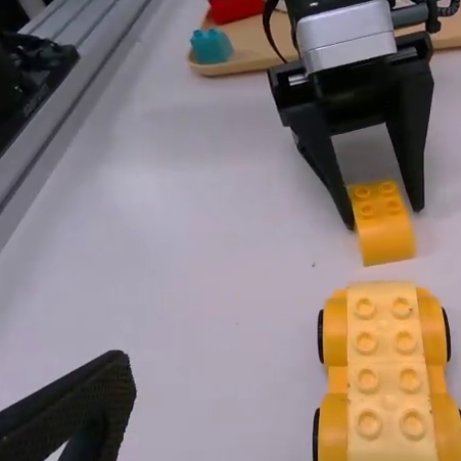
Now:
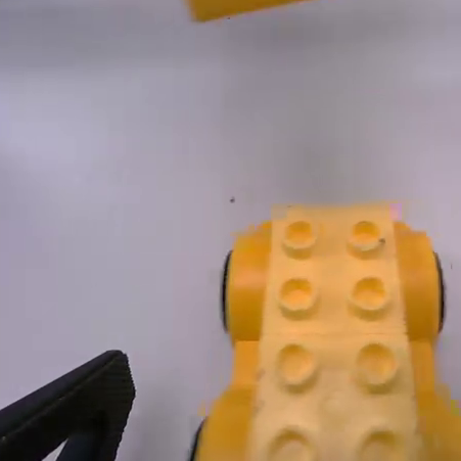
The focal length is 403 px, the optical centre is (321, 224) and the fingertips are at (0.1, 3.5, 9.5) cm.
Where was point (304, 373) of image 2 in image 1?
[372, 384]
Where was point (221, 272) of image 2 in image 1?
[317, 323]
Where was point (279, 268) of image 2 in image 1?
[354, 325]
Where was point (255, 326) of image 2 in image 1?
[342, 358]
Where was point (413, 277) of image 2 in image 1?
[429, 327]
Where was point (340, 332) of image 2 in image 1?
[390, 362]
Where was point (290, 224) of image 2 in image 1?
[358, 300]
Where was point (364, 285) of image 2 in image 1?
[401, 336]
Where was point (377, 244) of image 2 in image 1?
[408, 311]
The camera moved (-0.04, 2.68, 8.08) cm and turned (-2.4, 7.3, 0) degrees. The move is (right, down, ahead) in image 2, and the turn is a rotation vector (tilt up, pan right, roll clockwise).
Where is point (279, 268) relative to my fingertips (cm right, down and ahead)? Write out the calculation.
Same point in image 1: (354, 325)
Lens distortion: small
Without the rotation = (354, 325) rotated by (2.4, -7.3, 0) degrees = (302, 307)
Parallax in y = 307 - 268 = 39 px
Pixels from centre = 307 - 224 = 83 px
Depth = (focal length * move down - pixels from centre * move ahead) / parallax = (403 * 2.68 - 83 * 8.08) / 39 = (1080.04 - 670.64) / 39 = 409.4 / 39 = 10.5 cm
Right of the camera = (x - centre x) * depth / focal length = (279 - 321) * 10.5 / 403 = -1.1 cm
Down from the camera = (y - centre y) * depth / focal length = (268 - 224) * 10.5 / 403 = 1.1 cm
Offset = (right, down, depth) - fingertips = (-1.1, 1.1, 10.5) - (0.1, 3.5, 9.5) = (-1.2, -2.4, 1.0) cm
Would the fingertips close on that exact spot? no
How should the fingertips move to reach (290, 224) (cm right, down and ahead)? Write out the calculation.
Same point in image 1: (358, 300)
Lens distortion: small
Without the rotation = (358, 300) rotated by (2.4, -7.3, 0) degrees = (306, 282)
Parallax in y = 282 - 224 = 58 px
Pixels from centre = 282 - 224 = 58 px
Depth = (focal length * move down - pixels from centre * move ahead) / parallax = (403 * 2.68 - 58 * 8.08) / 58 = (1080.04 - 468.64) / 58 = 611.4 / 58 = 10.5 cm
Right of the camera = (x - centre x) * depth / focal length = (290 - 321) * 10.5 / 403 = -0.8 cm
Down from the camera = (y - centre y) * depth / focal length = (224 - 224) * 10.5 / 403 = 0.0 cm
Offset = (right, down, depth) - fingertips = (-0.8, 0.0, 10.5) - (0.1, 3.5, 9.5) = (-0.9, -3.5, 1.0) cm
Would the fingertips close on that exact spot? no
